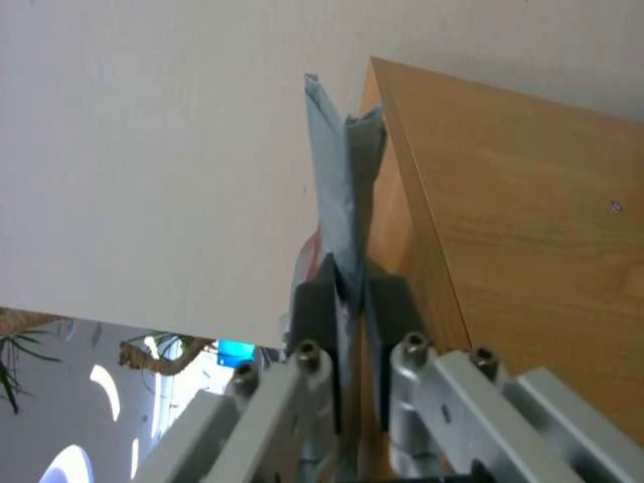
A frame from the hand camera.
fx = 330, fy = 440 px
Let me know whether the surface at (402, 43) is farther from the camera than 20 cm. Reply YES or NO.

YES

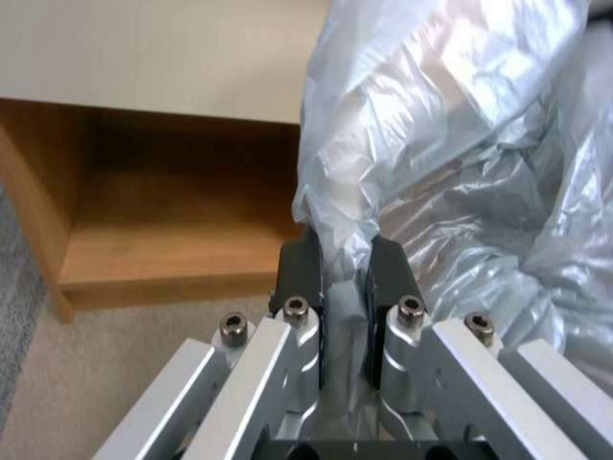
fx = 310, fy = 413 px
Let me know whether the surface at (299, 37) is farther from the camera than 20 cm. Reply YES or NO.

YES

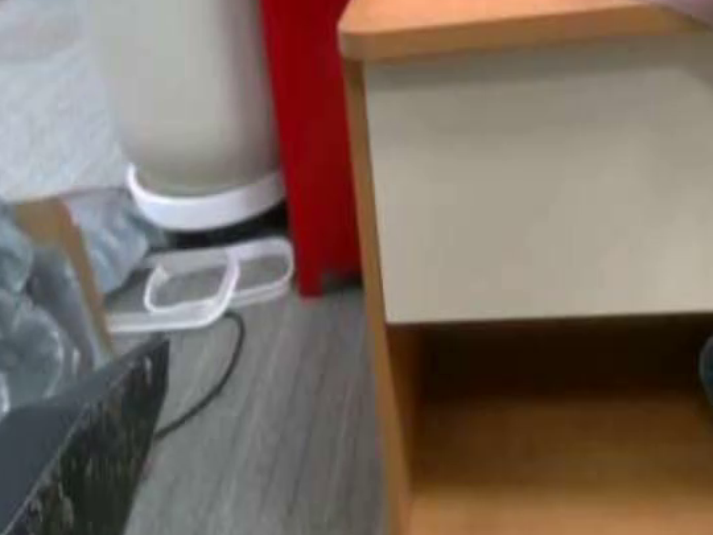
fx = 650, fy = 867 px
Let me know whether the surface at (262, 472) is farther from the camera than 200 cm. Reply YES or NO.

NO

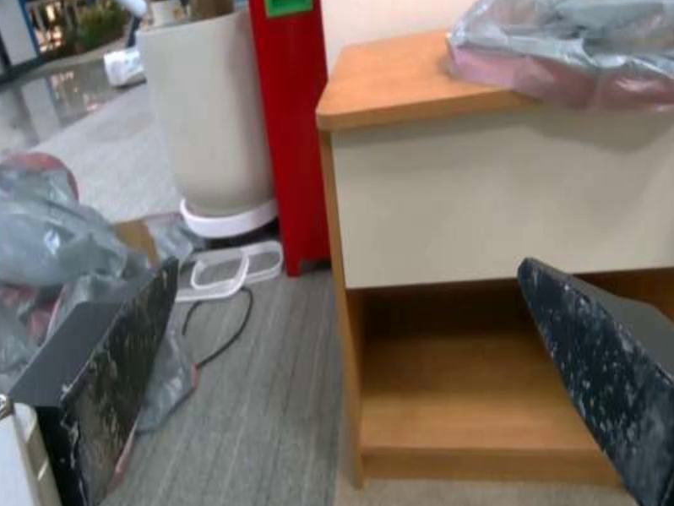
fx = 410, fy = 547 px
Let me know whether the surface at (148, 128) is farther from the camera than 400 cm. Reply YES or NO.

NO

